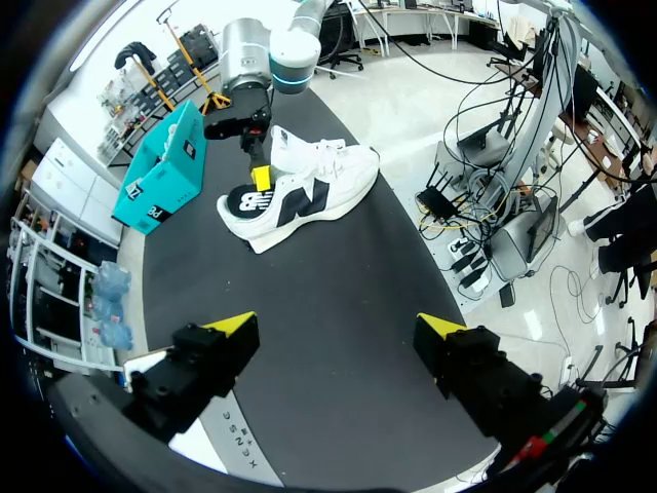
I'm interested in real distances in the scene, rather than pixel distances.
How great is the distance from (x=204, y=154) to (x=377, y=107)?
1.59 metres

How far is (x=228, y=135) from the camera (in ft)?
0.96

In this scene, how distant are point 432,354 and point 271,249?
34.1 centimetres

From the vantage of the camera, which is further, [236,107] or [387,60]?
[387,60]

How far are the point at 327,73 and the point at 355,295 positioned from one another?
2814 millimetres

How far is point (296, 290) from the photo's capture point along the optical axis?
0.34 metres

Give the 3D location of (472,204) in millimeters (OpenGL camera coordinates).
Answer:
(702, 186, -917)

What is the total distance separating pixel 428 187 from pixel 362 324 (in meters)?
0.96

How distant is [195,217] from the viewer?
474 mm

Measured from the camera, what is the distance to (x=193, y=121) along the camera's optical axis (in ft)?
1.78

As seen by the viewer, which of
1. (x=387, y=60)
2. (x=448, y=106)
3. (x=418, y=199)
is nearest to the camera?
(x=418, y=199)

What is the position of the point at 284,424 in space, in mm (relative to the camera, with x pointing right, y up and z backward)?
(-80, -304, -257)

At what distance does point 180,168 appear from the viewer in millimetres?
423

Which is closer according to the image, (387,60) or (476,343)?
(476,343)

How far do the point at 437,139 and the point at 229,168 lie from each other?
146.1 centimetres

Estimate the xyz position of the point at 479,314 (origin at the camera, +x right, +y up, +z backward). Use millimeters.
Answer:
(733, -364, -856)

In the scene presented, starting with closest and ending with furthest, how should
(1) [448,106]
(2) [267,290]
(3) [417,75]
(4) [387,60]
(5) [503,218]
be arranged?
(2) [267,290] → (5) [503,218] → (1) [448,106] → (3) [417,75] → (4) [387,60]

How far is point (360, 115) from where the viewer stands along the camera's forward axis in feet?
5.25

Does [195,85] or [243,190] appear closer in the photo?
[243,190]

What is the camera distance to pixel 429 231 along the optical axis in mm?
975

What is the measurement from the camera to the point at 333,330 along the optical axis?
30.8 cm

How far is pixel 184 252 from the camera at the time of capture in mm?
440

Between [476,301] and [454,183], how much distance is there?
0.60 m
